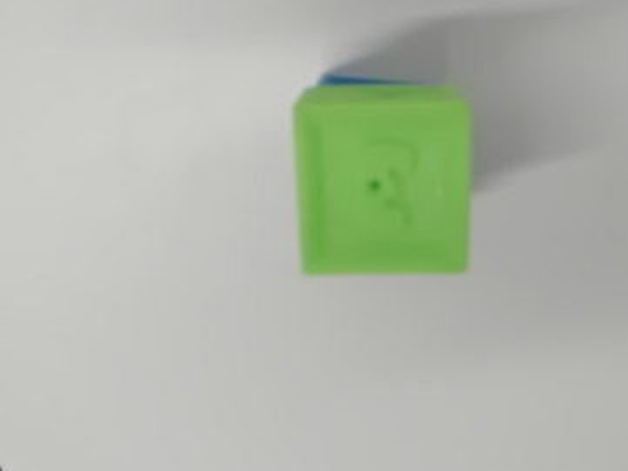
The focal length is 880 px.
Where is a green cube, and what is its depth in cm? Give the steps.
Position in the image: (383, 150)
Edge pixels: (298, 179), (470, 179)
Apparent size = 470 − 298 = 172 px
Actual size ≈ 5.4 cm
Distance = focal length × actual size / apparent size = 880 × 5.4 / 172 = 27.6 cm
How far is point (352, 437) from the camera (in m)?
0.42
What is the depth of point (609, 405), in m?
0.41
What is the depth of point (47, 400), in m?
0.41
